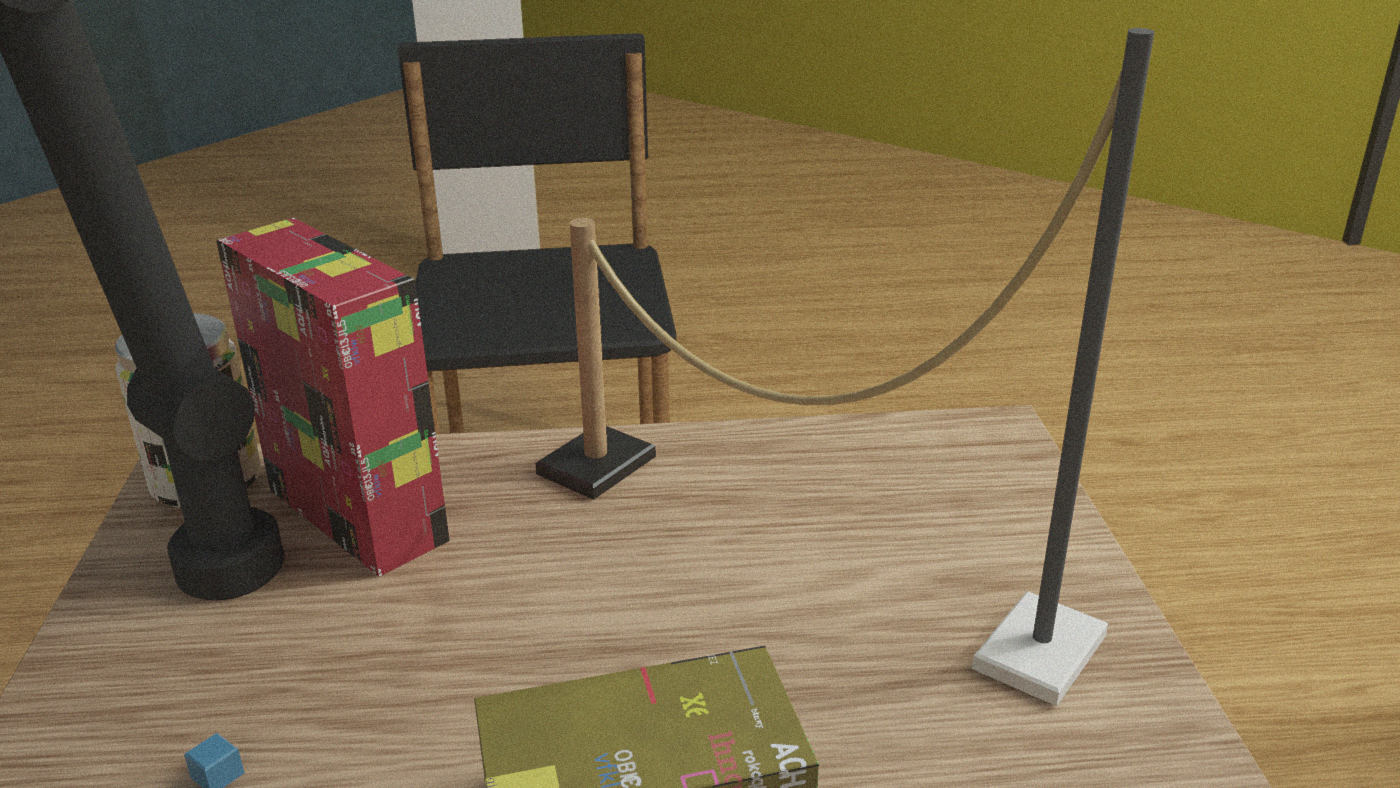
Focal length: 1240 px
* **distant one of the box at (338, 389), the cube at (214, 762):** box
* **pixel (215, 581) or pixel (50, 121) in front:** pixel (50, 121)
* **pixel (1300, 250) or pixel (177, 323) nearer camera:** pixel (177, 323)
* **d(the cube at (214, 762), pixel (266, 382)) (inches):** 12.2
